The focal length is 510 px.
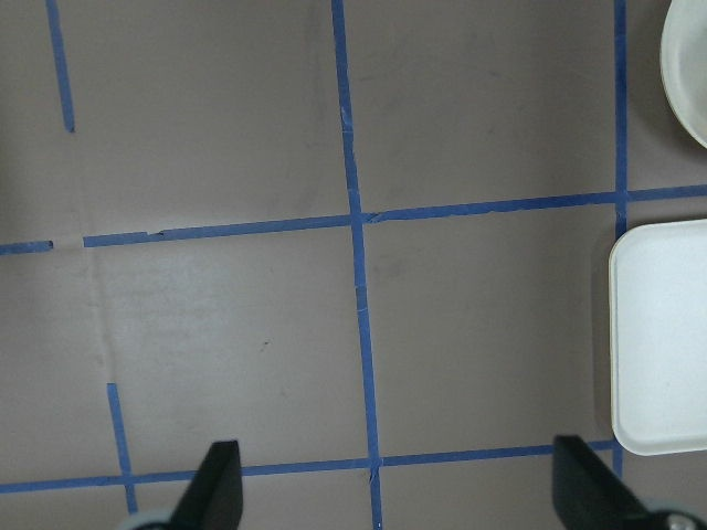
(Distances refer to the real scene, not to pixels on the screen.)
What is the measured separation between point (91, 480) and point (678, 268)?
598 mm

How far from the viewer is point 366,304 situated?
0.476m

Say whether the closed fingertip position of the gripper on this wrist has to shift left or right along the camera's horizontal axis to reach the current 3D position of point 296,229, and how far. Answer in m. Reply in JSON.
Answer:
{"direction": "left", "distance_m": 0.065}

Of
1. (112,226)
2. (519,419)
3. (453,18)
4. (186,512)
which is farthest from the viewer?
(519,419)

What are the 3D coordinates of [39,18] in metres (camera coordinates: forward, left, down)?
(0.434, 0.269, -0.210)

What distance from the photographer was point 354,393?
0.491 m

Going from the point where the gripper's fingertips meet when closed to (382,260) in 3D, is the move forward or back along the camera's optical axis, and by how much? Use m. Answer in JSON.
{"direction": "forward", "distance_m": 0.308}

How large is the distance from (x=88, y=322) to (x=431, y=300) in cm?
32.0

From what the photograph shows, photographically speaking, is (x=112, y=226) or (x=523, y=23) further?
(x=112, y=226)

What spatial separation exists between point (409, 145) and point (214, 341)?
0.834 ft

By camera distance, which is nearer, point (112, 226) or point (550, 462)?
point (112, 226)

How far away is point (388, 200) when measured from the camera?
1.505 ft

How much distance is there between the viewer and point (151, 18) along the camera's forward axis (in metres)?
0.433

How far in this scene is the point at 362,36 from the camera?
434 mm

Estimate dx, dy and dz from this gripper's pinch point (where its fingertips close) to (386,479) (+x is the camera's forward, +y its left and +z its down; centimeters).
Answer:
(34.7, -1.8, 15.5)

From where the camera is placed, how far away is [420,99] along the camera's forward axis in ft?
1.454

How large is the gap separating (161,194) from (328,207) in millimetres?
149

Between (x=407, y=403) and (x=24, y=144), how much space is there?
1.376 ft

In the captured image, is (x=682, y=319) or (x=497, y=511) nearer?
(x=682, y=319)

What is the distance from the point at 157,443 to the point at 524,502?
36.7cm

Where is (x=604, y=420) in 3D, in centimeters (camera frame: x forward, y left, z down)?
(49.4, -24.0, 15.0)

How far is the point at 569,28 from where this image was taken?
0.432 metres

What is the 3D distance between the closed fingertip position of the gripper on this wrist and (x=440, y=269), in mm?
321

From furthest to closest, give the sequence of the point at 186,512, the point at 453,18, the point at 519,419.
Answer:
the point at 519,419 → the point at 453,18 → the point at 186,512

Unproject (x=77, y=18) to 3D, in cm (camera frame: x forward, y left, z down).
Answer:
(43.4, 23.6, -21.0)

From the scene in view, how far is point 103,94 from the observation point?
444 mm

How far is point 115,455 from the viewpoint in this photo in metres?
0.505
